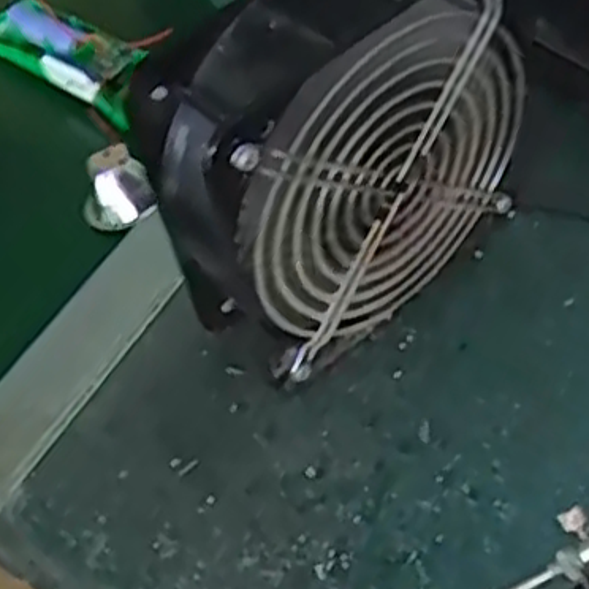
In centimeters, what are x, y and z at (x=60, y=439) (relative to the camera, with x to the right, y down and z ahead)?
(-9.4, 5.8, 40.2)

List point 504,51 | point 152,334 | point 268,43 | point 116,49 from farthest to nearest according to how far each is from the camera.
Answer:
point 116,49 → point 152,334 → point 504,51 → point 268,43

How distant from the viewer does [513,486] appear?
0.37m

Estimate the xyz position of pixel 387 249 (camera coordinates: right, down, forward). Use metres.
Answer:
(0.036, -0.017, 0.382)

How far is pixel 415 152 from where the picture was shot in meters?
0.35

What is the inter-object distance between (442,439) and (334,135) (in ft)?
0.43

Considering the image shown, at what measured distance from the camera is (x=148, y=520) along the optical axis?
379 mm

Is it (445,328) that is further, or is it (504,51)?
(445,328)

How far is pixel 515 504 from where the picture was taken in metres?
0.37

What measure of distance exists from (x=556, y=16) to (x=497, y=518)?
0.21 metres

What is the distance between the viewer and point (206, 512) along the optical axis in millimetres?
379

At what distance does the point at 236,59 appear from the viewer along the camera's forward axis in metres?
0.31

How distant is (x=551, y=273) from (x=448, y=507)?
112 millimetres

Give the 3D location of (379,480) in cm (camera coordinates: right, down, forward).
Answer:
(3.2, 7.0, 37.8)

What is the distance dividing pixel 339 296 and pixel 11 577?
15.6cm

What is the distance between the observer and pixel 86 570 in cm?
37.0

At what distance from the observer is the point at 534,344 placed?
0.40m

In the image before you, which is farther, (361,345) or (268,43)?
(361,345)

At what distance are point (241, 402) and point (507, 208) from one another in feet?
0.45

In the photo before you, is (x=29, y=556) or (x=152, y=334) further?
(x=152, y=334)

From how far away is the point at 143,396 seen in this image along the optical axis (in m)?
0.41

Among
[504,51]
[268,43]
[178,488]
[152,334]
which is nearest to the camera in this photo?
[268,43]

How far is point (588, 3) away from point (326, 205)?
15.9cm
